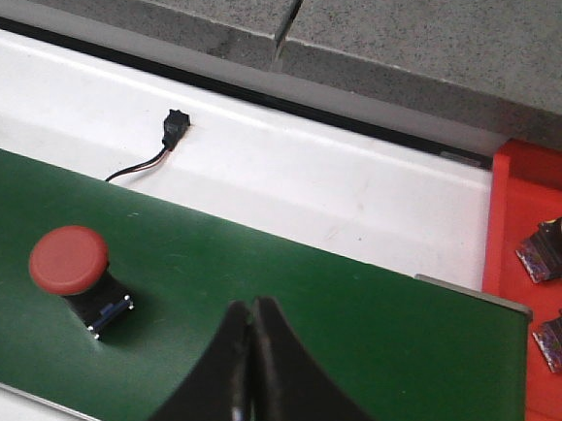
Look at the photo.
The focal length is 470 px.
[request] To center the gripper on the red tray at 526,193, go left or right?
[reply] right
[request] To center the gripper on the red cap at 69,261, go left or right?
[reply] left
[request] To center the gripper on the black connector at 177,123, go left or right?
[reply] left
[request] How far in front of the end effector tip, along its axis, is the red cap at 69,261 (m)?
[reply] 0.114 metres
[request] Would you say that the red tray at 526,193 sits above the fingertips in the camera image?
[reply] yes
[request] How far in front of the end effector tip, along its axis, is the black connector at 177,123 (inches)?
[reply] 14.0 inches
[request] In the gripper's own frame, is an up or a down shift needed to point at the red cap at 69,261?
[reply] down
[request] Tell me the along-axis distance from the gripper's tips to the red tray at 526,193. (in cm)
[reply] 31.3 centimetres
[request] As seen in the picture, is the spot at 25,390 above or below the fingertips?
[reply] below
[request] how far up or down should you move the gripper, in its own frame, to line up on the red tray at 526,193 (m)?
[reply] down: 0.070 metres
